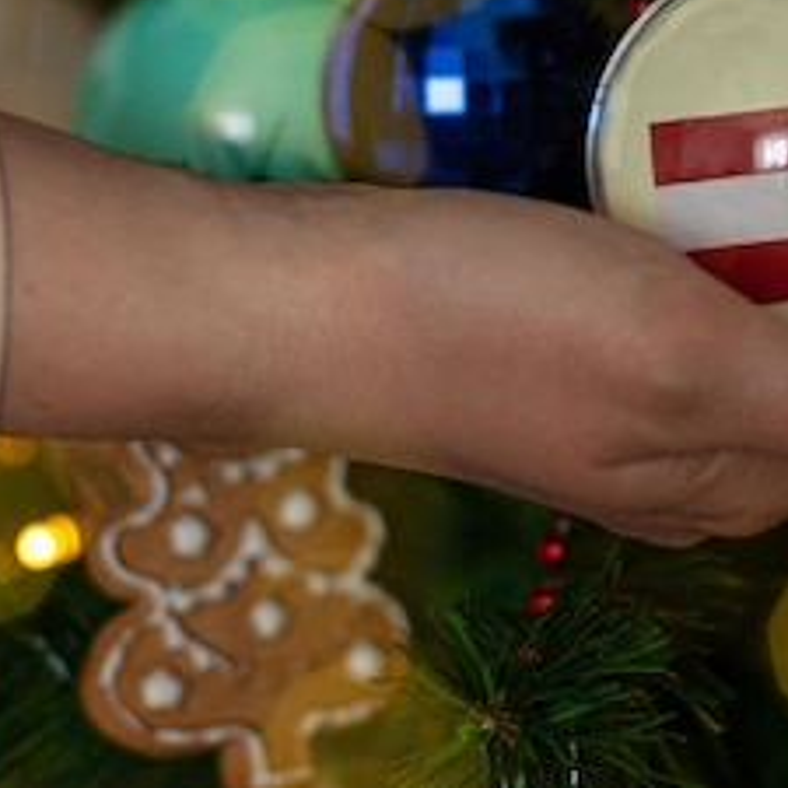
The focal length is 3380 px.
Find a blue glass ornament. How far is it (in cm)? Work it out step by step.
Position in the image: (464, 75)
Endpoints: (323, 78), (593, 75)
Size in pixels = sqrt((593 - 323)^2 + (78 - 75)^2) = 270 px
Real size: about 5.8 cm
Depth = focal length * real size / size in pixels = 3380 * 5.8 / 270 = 72.6 cm
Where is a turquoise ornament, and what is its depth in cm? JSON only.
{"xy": [218, 64], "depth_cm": 86.5}
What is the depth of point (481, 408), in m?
0.607
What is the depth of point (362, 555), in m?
0.803
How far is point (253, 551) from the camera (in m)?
0.798
